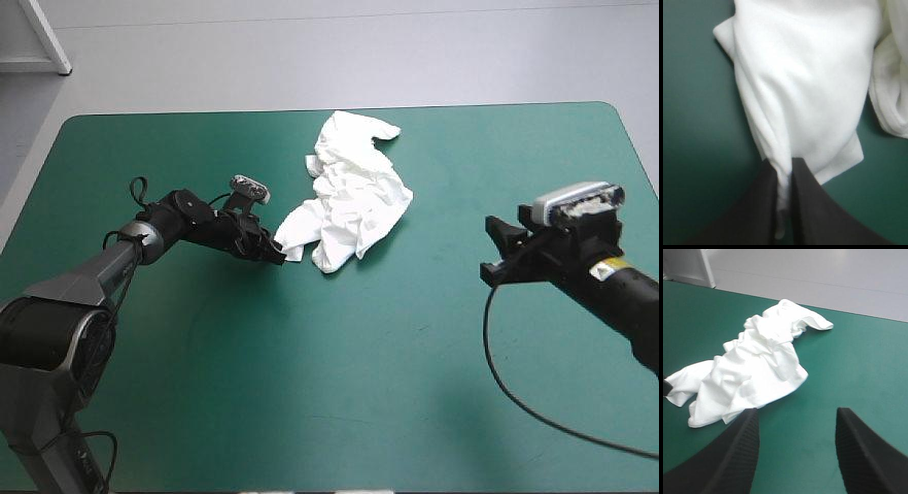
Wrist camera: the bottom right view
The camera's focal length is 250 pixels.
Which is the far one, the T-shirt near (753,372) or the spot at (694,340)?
The spot at (694,340).

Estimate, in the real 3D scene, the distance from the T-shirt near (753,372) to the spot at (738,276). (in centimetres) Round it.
~254 cm.

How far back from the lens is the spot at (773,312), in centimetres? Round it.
~59 cm.

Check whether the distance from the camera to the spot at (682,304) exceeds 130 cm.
No.

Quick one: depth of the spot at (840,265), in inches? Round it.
~108 in.

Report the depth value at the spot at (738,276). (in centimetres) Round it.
~270 cm.

